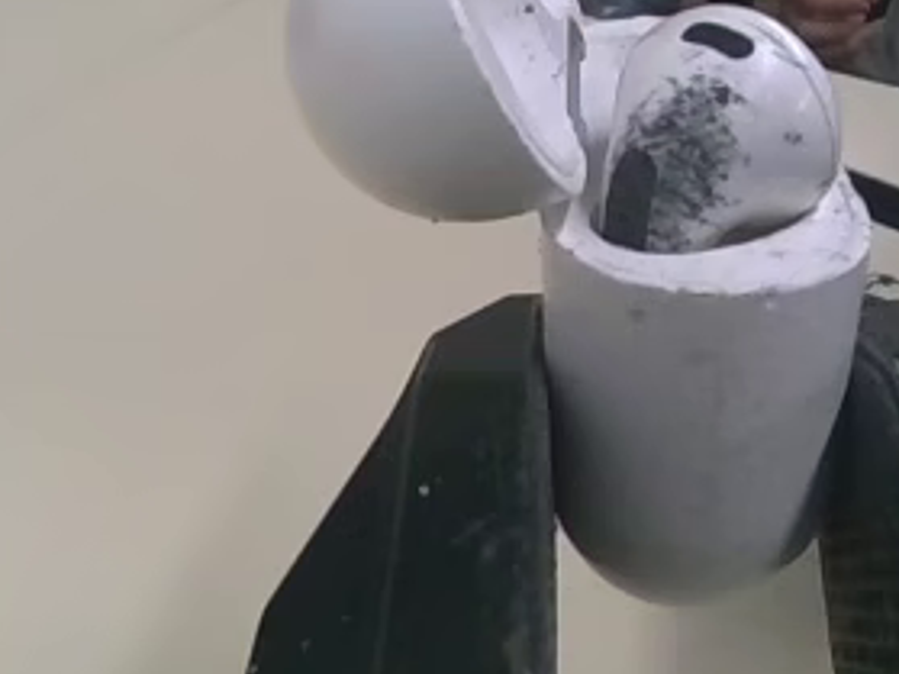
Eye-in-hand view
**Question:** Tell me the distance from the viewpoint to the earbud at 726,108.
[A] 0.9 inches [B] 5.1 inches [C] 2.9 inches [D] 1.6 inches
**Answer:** [C] 2.9 inches

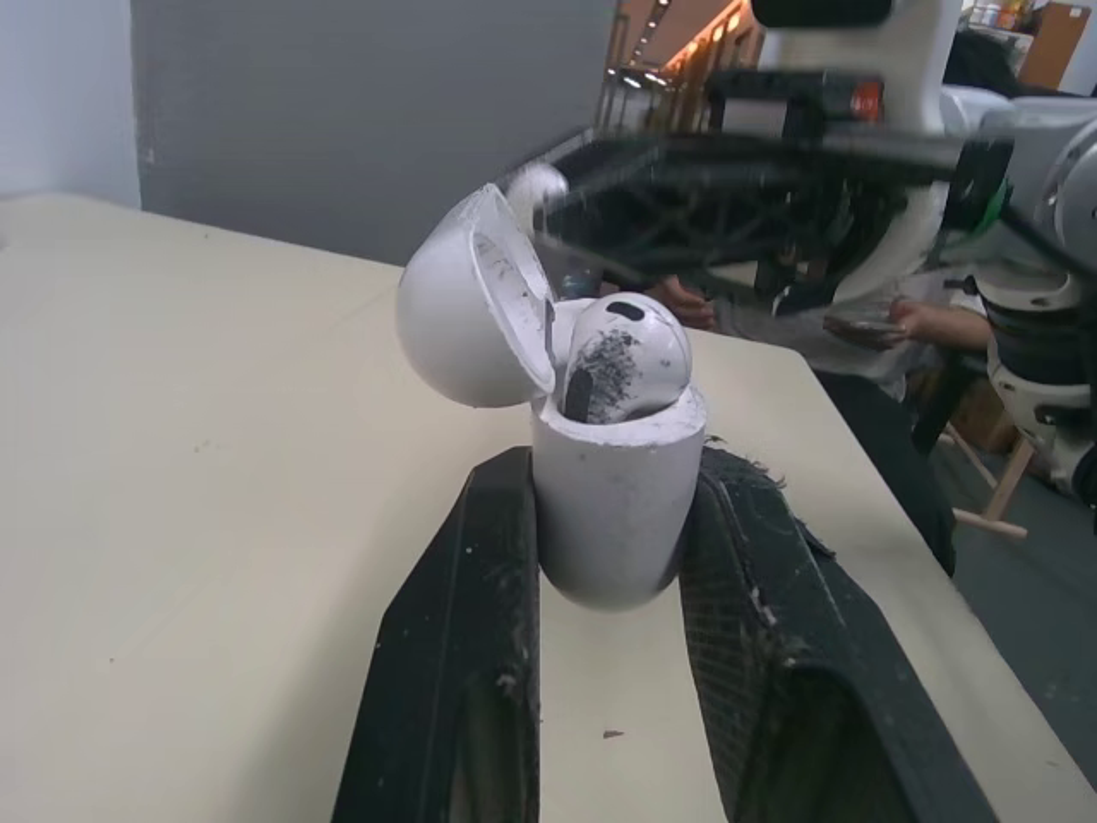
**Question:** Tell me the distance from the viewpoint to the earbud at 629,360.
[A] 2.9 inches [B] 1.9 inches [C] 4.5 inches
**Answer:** [A] 2.9 inches

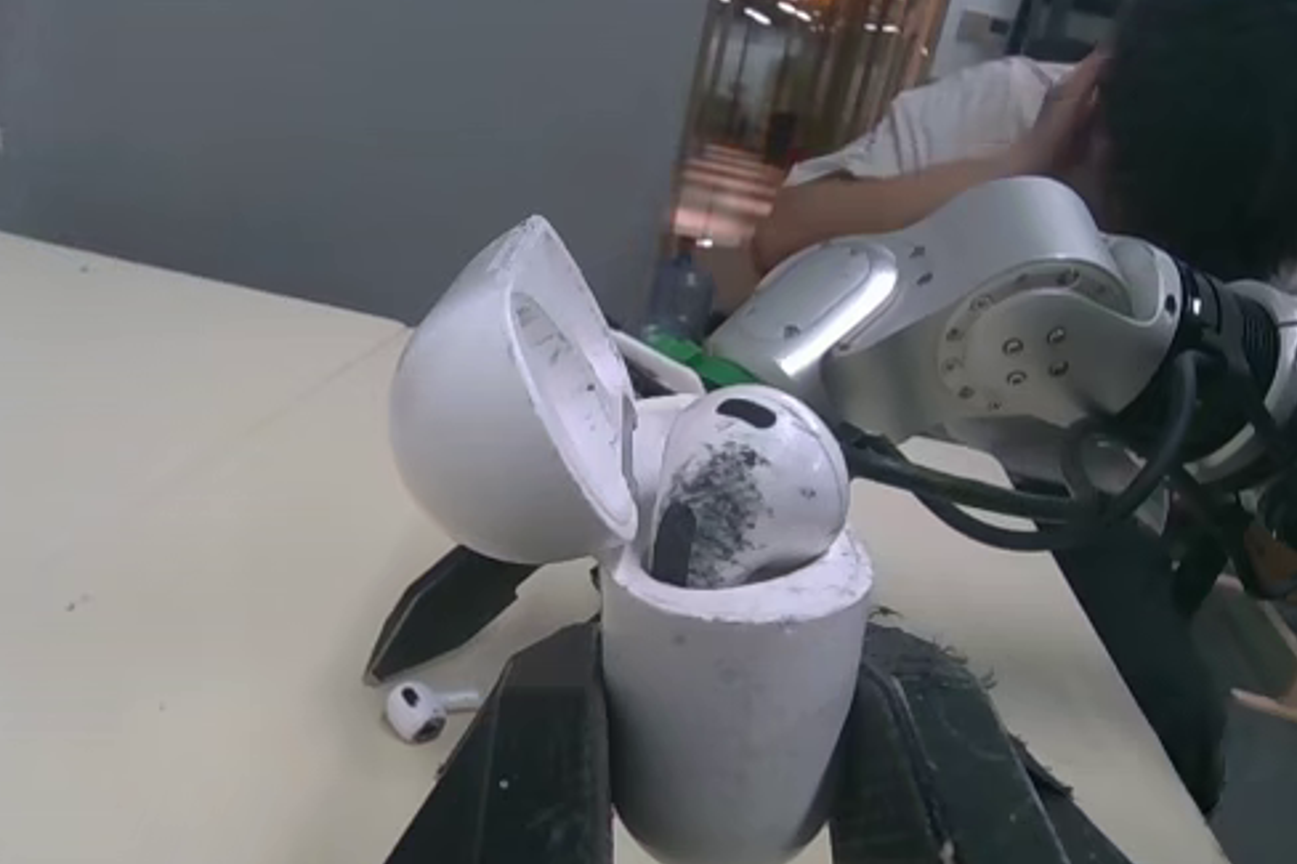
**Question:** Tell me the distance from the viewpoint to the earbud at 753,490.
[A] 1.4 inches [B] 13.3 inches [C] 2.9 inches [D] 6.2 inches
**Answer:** [C] 2.9 inches

